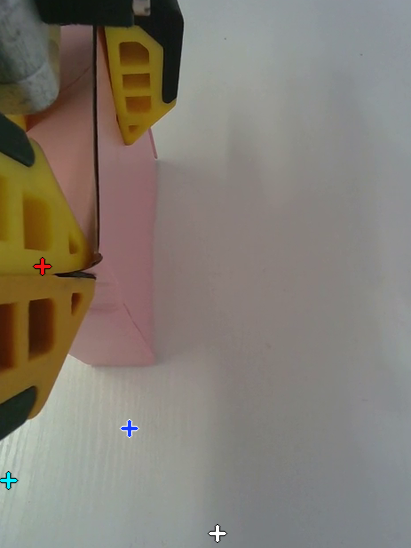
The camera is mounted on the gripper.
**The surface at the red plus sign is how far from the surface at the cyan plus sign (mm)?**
172

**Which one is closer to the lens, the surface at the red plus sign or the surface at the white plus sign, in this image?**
surface at the red plus sign

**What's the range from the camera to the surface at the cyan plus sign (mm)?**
178

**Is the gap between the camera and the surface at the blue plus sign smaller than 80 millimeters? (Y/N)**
N

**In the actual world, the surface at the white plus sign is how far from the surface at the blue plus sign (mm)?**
69

